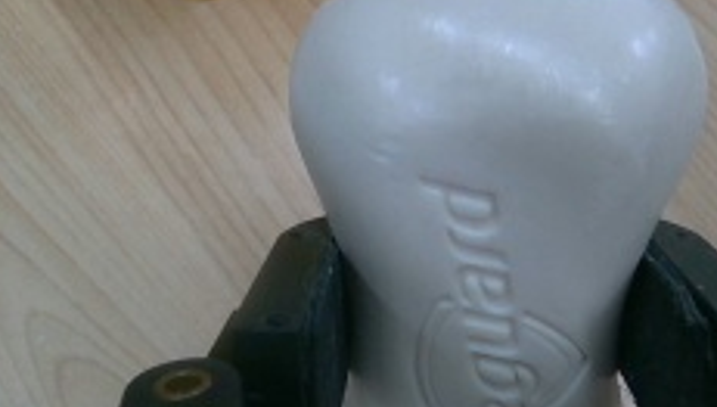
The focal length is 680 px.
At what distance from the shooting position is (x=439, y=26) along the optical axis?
0.255 feet

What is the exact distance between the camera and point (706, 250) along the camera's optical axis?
0.085 metres

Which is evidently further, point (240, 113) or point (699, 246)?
point (240, 113)

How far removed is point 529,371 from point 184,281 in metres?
0.120

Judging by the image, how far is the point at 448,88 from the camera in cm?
7.7

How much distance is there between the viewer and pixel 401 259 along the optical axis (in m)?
0.084

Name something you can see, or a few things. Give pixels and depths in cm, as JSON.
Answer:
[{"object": "white soap bar", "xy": [495, 237], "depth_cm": 8.0}]

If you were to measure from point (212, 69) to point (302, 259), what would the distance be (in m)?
0.126

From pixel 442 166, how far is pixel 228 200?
0.119 metres

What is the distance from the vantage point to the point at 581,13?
0.076 metres

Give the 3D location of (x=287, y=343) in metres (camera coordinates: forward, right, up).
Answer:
(0.071, -0.007, -0.015)

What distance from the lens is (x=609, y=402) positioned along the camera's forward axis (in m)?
0.091

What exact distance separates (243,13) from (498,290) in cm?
14.8

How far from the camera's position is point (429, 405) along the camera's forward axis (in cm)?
8.9

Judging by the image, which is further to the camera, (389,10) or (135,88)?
(135,88)

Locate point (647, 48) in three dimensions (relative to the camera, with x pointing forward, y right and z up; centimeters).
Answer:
(7.5, 3.3, 1.8)

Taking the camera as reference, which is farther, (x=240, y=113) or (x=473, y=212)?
(x=240, y=113)

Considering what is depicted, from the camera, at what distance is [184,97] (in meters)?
0.198
